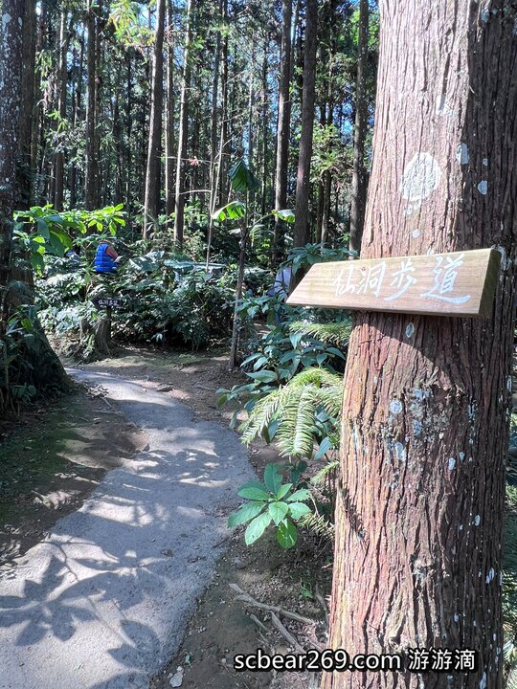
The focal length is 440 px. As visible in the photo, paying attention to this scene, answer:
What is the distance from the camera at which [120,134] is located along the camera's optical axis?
26.9 m

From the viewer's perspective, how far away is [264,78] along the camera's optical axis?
66.0 feet

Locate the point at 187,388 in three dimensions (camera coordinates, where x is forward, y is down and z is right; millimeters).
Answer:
(7109, 725, -1161)

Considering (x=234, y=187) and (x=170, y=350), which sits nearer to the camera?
(x=234, y=187)

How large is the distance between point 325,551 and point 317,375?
1.39 m

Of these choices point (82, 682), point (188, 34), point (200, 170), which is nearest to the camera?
point (82, 682)

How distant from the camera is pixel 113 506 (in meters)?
3.65

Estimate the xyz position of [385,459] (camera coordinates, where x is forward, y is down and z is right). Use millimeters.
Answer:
(1267, 335, 368)

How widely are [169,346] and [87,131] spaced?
6357 millimetres

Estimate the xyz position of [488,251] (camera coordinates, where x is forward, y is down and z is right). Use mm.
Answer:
(1063, -227, 561)

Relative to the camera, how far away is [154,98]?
1152 centimetres

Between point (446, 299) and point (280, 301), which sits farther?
point (280, 301)

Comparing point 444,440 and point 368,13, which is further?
point 368,13

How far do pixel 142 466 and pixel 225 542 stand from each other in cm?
148

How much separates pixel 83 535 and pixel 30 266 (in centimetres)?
325

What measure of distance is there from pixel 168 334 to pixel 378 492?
27.9 ft

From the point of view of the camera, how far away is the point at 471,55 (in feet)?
3.80

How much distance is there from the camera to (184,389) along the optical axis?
706 cm

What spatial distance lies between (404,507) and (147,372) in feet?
23.4

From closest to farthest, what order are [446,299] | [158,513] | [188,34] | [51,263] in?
[446,299]
[158,513]
[51,263]
[188,34]

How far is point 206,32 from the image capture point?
49.5 ft

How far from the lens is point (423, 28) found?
1214 mm

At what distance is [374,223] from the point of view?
4.34 feet
